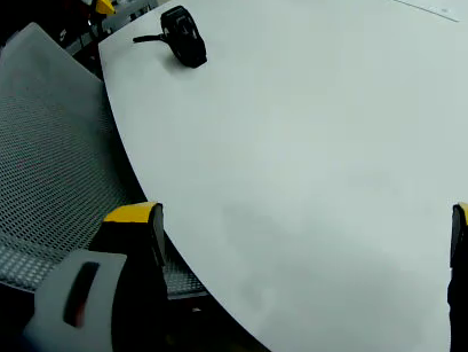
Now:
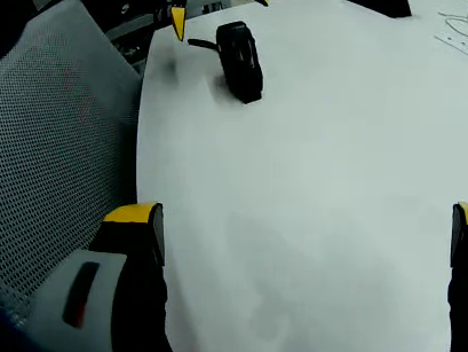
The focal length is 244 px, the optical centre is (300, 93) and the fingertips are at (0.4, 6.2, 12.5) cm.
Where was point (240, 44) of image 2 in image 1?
[183, 20]
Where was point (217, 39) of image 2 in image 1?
[162, 24]
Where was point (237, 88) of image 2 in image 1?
[185, 58]
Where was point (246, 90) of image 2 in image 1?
[193, 57]
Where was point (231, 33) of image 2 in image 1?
[173, 15]
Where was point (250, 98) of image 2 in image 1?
[198, 63]
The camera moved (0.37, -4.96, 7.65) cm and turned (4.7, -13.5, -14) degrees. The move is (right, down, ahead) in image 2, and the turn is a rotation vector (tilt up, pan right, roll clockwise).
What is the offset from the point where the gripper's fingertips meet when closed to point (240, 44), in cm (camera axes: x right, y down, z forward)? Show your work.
Same point in image 1: (183, 20)
Lens distortion: too large to triangulate
Depth by eye ≈ 28.6 cm
Right of the camera ≈ -7.2 cm
Down from the camera ≈ -6.1 cm
Offset = (right, down, depth) - fingertips = (-7.2, -6.1, 28.6) - (0.4, 6.2, 12.5) = (-7.6, -12.3, 16.1) cm
Between the fingers? no
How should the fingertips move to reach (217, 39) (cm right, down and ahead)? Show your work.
Same point in image 1: (162, 24)
Lens distortion: too large to triangulate
Depth by eye ≈ 29.5 cm
Right of the camera ≈ -10.5 cm
Down from the camera ≈ -7.0 cm
Offset = (right, down, depth) - fingertips = (-10.5, -7.0, 29.5) - (0.4, 6.2, 12.5) = (-10.9, -13.2, 17.0) cm
Between the fingers? no
